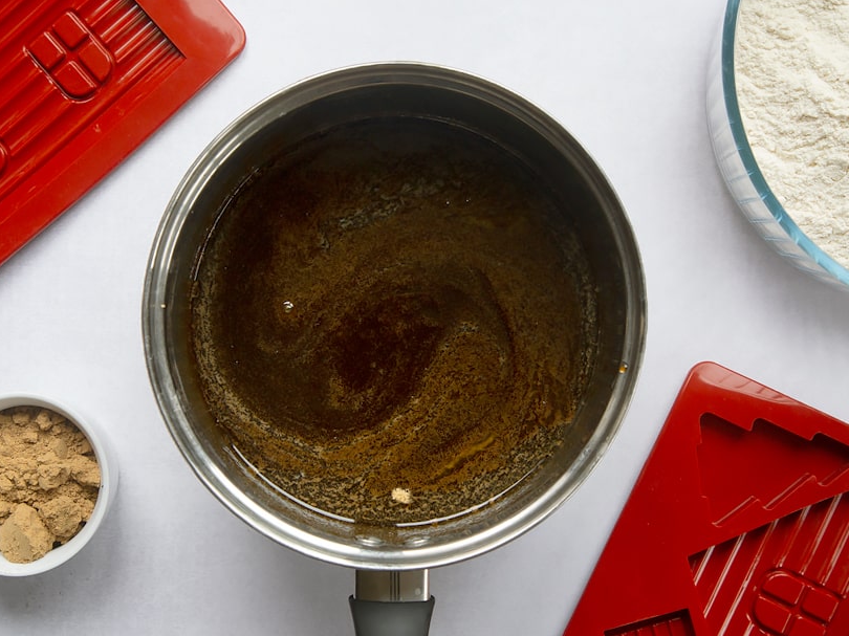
The saucepan rim seen at [171, 372] measures 172 mm across.
From the viewpoint of this photo, the saucepan rim seen at [171, 372] is 331 mm away.
